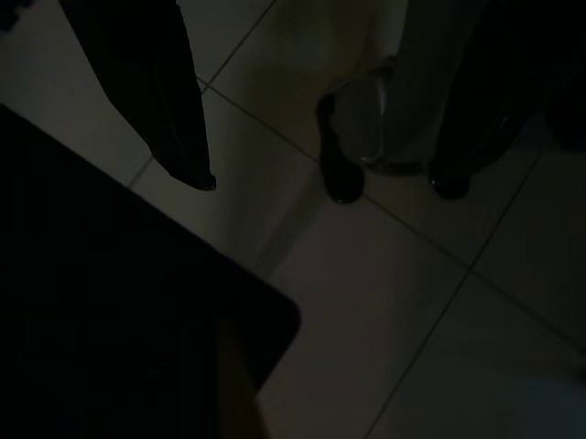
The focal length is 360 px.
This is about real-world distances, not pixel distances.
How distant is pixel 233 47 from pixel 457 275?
0.56 m

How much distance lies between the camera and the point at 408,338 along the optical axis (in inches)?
24.62

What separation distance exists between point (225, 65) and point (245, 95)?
0.210 feet

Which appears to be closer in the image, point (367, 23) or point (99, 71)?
point (99, 71)

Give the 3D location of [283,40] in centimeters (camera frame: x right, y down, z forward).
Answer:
(-1.8, -32.9, 64.4)

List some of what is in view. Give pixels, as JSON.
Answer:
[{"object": "dark mat", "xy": [111, 312]}]

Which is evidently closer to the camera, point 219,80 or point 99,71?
point 99,71

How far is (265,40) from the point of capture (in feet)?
2.10

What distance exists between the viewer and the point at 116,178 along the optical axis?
59.7 cm

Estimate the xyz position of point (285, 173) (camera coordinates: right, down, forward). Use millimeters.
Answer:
(-14, -90, 626)

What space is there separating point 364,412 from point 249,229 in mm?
362

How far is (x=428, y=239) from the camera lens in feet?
2.12

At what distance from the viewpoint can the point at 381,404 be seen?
1.998ft

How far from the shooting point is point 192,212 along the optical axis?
60.8 centimetres

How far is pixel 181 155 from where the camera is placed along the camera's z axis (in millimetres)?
88

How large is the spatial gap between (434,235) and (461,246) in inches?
2.17

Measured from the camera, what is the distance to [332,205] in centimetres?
63.0
